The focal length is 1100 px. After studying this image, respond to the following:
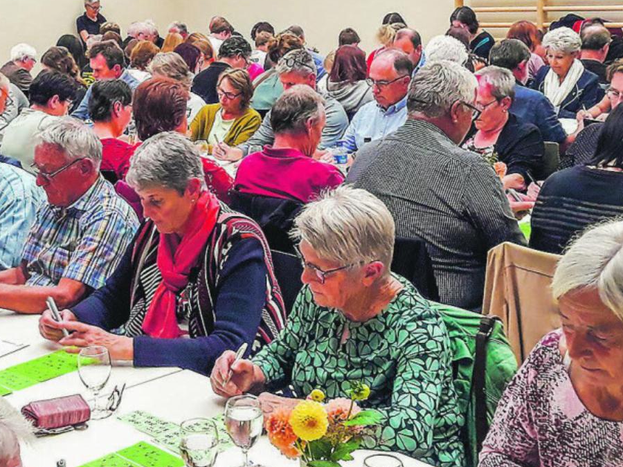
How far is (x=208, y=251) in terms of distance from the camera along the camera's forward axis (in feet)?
11.3

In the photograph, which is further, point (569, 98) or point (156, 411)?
point (569, 98)

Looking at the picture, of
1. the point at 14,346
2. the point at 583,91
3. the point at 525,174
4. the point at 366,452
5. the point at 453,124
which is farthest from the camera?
the point at 583,91

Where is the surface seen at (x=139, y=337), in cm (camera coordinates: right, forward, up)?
(-51, 323, -31)

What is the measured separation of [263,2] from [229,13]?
2.40 feet

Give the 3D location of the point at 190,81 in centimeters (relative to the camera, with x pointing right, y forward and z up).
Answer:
(-93, 845, 117)

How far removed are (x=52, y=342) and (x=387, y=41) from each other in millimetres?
7298

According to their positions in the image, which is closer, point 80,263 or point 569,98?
point 80,263

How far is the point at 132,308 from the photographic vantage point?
3.71 meters

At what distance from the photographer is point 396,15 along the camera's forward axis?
1217cm

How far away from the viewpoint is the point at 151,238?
368 cm

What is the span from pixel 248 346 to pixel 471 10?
9723mm

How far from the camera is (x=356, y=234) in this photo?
107 inches

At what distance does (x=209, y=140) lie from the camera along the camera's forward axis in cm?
722

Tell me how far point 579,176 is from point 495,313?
0.84 meters

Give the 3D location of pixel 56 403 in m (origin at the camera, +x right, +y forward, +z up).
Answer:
(-0.65, 2.72, -0.43)

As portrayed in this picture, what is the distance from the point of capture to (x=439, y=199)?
13.5 ft

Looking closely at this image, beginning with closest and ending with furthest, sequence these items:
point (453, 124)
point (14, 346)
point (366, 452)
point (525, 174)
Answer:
point (366, 452), point (14, 346), point (453, 124), point (525, 174)

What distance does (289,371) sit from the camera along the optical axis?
3.01 metres

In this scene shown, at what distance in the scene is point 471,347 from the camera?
8.86 ft

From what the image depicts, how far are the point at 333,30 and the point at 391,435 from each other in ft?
41.7

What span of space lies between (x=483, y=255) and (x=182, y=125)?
1922 mm

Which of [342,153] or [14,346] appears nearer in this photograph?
[14,346]
